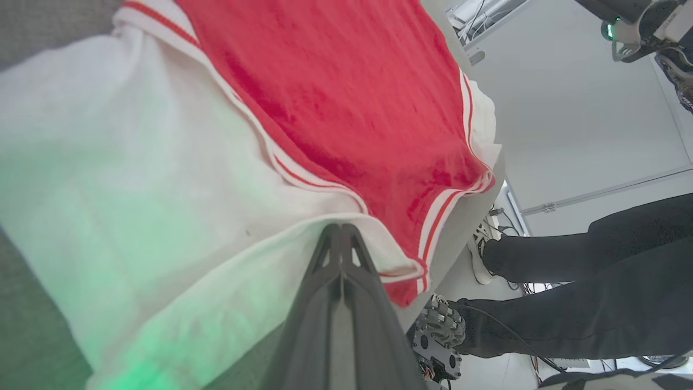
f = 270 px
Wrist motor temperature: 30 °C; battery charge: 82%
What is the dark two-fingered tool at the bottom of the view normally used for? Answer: Gripping and picking up objects
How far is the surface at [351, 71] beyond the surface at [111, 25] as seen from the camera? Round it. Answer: 9 cm
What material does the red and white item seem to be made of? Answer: Fabric
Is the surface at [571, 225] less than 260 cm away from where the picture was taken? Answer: Yes
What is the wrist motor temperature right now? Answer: 30 °C
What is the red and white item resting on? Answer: A grey tabletop
